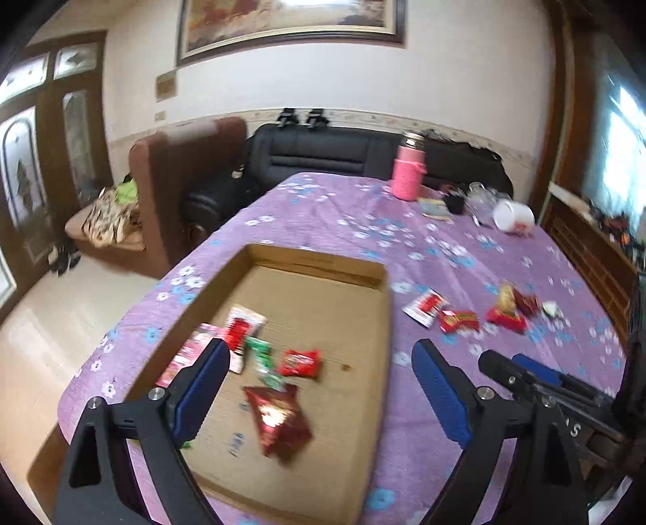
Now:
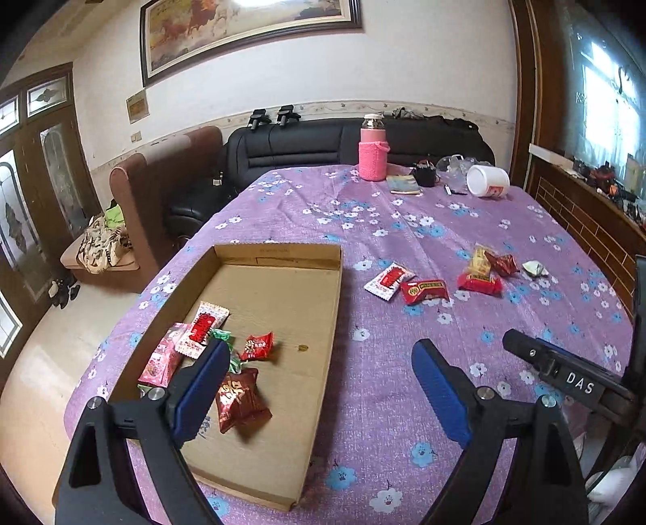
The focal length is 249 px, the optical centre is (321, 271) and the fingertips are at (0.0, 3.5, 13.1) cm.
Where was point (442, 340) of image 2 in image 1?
[474, 371]
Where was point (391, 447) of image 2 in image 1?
[429, 470]
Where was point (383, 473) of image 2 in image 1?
[420, 495]
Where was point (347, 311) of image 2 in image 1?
[389, 333]
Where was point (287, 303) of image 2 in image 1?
[327, 318]
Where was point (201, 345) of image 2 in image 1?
[235, 353]
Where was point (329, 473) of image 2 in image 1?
[369, 495]
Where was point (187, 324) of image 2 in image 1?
[217, 327]
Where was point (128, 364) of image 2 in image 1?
[148, 365]
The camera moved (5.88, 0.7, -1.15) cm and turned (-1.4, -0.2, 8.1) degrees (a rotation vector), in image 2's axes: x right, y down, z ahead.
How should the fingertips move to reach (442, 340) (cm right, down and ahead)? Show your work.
In image 1: (474, 371)
Lens distortion: too large to triangulate
Depth ≈ 24.8 cm
Right of the camera ≈ 13.6 cm
Down from the camera ≈ 7.7 cm
From the fingertips = (right, down, depth) − fingertips = (13.6, 7.7, 24.8) − (0.0, 3.5, 13.1) = (13.6, 4.2, 11.7) cm
Between the fingers? no
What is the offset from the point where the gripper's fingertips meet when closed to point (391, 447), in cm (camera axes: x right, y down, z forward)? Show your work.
In image 1: (429, 470)
Lens distortion: too large to triangulate
Depth ≈ 16.6 cm
Right of the camera ≈ 6.0 cm
Down from the camera ≈ 14.9 cm
From the fingertips = (right, down, depth) − fingertips = (6.0, 14.9, 16.6) − (0.0, 3.5, 13.1) = (6.0, 11.4, 3.5) cm
Between the fingers? no
